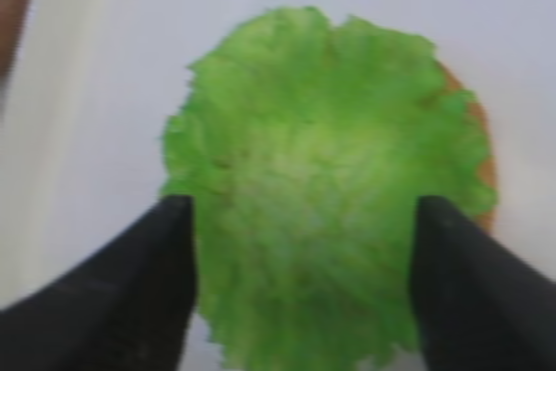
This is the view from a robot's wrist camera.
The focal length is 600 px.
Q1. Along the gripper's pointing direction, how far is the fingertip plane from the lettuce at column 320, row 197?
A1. 31 mm along the approach axis.

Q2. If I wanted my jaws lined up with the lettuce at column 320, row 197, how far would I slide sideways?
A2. Maybe 5 mm right.

